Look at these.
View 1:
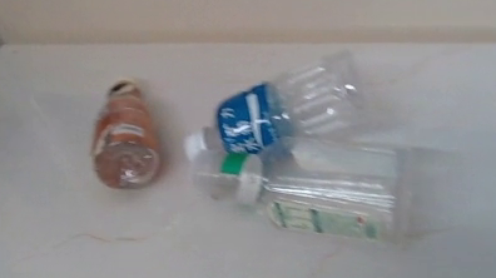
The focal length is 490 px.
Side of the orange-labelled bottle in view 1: left.
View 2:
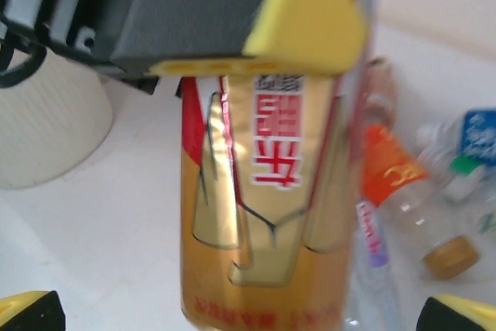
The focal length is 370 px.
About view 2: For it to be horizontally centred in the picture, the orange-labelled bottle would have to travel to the left.
